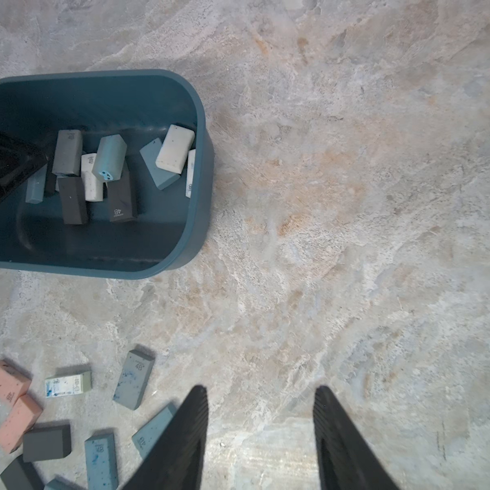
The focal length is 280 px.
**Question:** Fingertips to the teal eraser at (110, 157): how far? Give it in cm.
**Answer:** Distance is 25.8 cm.

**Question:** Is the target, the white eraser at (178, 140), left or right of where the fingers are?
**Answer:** I'm going with left.

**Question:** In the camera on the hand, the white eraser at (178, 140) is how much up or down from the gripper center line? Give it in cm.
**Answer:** Offset is 5.3 cm up.

